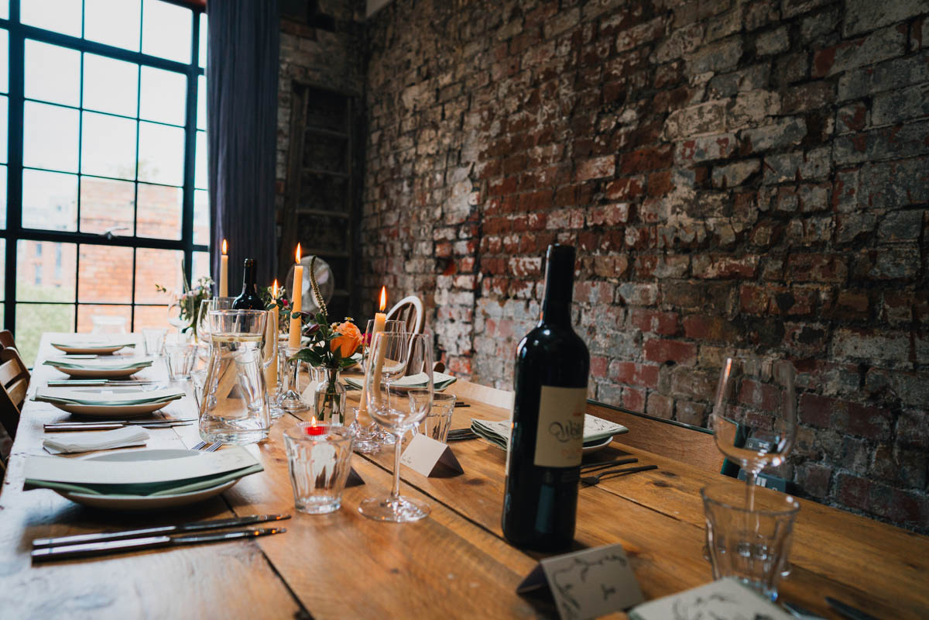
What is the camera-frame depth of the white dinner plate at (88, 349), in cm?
206.5
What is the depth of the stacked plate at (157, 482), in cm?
72.4
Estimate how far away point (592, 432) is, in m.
1.107
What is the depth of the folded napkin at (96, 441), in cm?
95.4
